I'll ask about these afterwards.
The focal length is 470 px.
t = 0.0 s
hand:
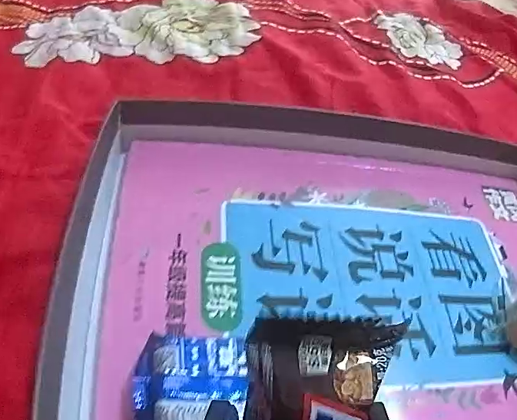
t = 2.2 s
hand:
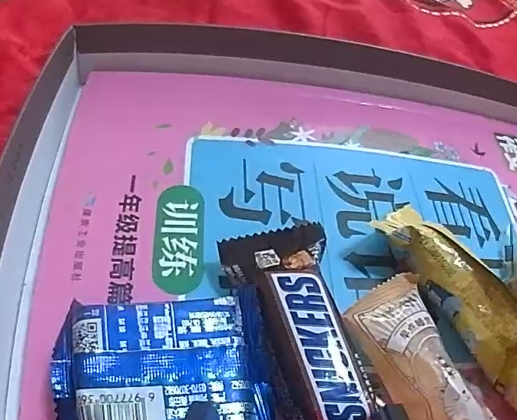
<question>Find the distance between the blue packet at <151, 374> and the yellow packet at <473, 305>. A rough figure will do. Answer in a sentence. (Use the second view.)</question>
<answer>Measured in 3D, the distance from the blue packet at <151, 374> to the yellow packet at <473, 305> is 5 inches.</answer>
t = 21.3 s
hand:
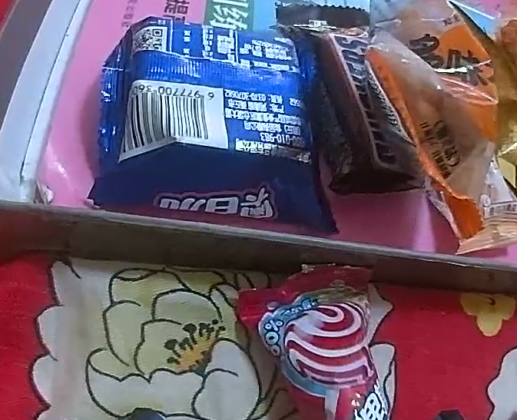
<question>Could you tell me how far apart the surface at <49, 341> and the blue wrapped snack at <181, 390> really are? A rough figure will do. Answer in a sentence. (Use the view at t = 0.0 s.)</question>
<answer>The actual distance between the surface at <49, 341> and the blue wrapped snack at <181, 390> is close to 2 inches.</answer>
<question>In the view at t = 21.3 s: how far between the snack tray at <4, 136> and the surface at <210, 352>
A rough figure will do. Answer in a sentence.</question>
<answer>The snack tray at <4, 136> and the surface at <210, 352> sit about 3 inches from each other.</answer>
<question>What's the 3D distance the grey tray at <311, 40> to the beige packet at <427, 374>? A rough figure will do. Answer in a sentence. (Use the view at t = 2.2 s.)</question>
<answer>The grey tray at <311, 40> and the beige packet at <427, 374> sit about 7 inches from each other.</answer>
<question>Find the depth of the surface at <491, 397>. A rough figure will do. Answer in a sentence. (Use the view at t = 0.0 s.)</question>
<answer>In camera coordinates, the surface at <491, 397> has a depth of 8 inches.</answer>
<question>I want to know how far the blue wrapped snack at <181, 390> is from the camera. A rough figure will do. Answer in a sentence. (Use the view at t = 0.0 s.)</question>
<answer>The camera sees the blue wrapped snack at <181, 390> at a depth of 6 inches.</answer>
